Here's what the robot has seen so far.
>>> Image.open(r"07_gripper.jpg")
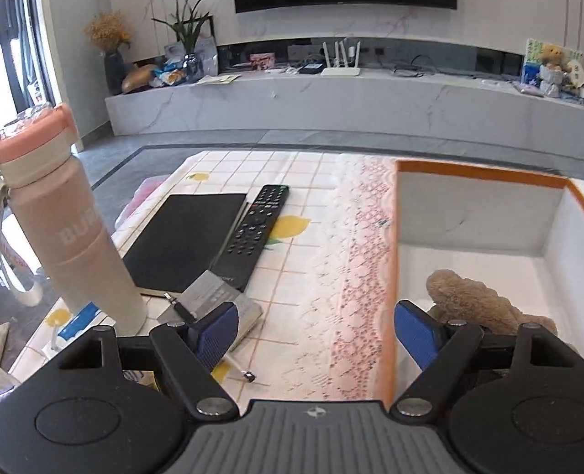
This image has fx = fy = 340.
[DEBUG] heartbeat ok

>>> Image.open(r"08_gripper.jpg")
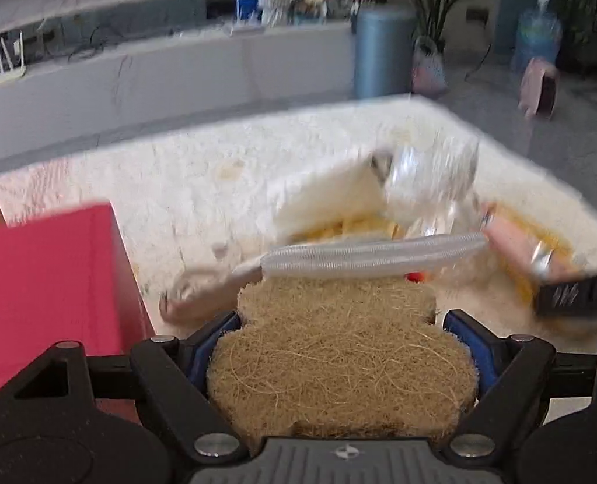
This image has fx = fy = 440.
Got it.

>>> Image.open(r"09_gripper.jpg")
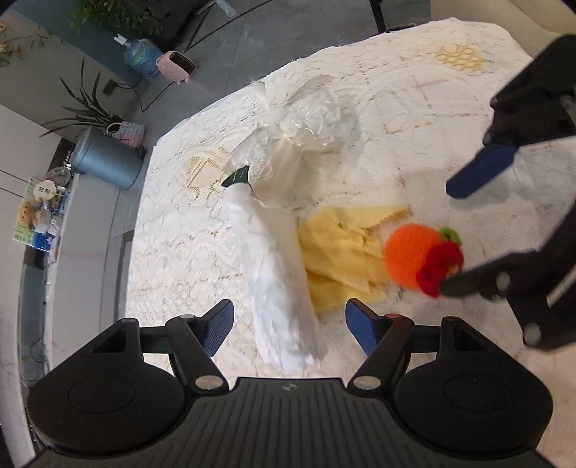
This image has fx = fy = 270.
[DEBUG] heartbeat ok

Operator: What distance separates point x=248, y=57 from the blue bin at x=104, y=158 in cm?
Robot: 89.0
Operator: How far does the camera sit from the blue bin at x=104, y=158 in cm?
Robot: 111.6
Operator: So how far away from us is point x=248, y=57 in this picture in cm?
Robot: 103.4
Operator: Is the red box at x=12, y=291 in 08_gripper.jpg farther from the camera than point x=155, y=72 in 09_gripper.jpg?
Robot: No.
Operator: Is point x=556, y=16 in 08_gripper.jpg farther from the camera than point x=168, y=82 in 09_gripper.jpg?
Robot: Yes.
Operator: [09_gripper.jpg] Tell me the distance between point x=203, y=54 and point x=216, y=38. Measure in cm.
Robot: 16.2
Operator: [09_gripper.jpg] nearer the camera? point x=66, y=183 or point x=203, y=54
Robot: point x=66, y=183
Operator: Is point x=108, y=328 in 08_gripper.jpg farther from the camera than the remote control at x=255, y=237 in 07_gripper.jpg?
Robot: No.
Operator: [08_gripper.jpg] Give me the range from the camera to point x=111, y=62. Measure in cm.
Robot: 144.4
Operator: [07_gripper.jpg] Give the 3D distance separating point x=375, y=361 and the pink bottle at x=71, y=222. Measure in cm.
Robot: 28.8
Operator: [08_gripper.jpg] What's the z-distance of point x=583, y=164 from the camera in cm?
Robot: 131.1
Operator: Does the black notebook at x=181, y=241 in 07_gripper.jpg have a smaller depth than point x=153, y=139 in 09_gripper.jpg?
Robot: Yes.
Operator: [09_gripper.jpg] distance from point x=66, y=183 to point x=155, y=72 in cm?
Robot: 122.8
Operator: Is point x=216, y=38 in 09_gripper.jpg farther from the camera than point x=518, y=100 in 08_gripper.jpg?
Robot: No.
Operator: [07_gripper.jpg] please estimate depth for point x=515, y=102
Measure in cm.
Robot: 133.8
